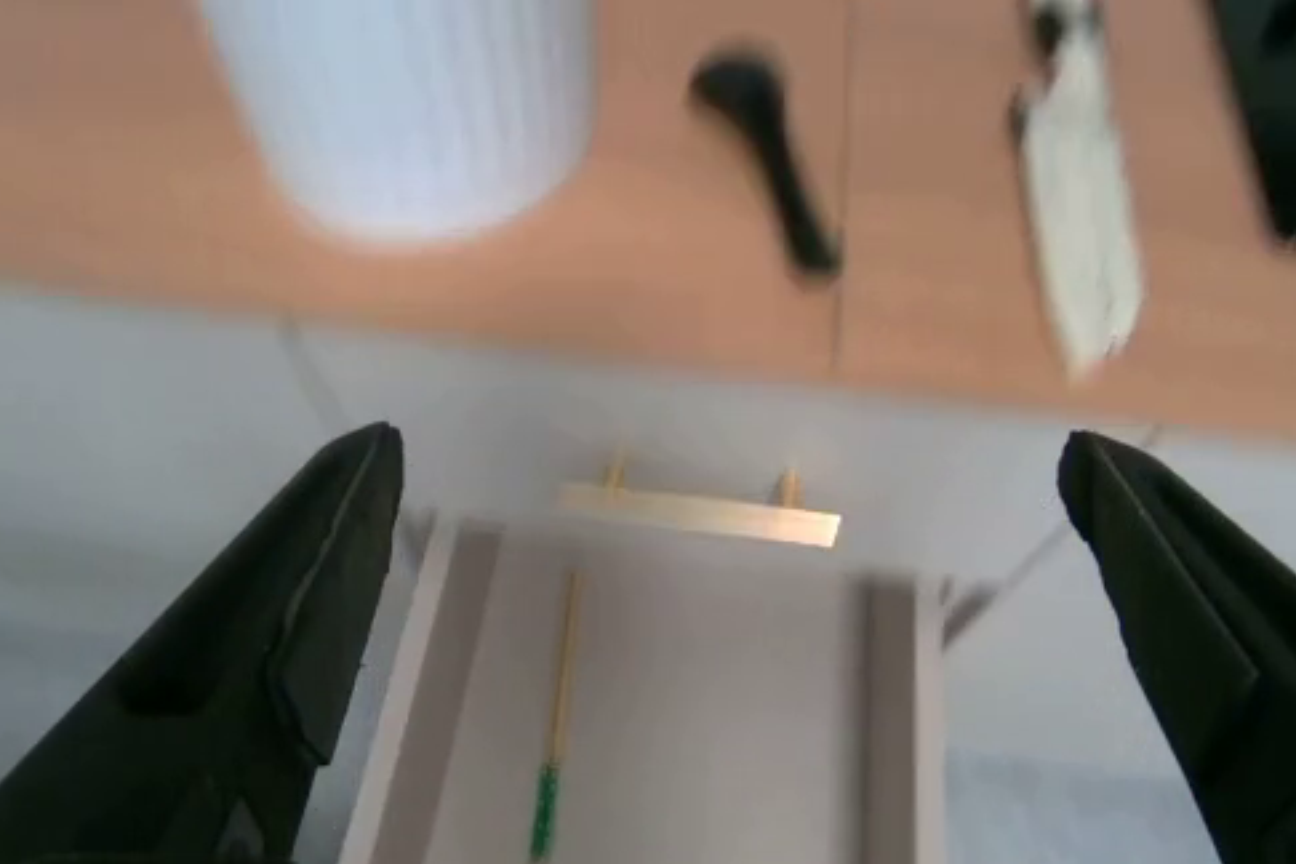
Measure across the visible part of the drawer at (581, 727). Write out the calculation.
Real size ≈ 36.0 cm
Edge pixels: (379, 726), (941, 731)
Size in pixels = √((941 − 379)² + (731 − 726)²) = 562 px
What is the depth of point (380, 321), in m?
0.360
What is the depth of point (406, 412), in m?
0.418
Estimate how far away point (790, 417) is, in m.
0.392
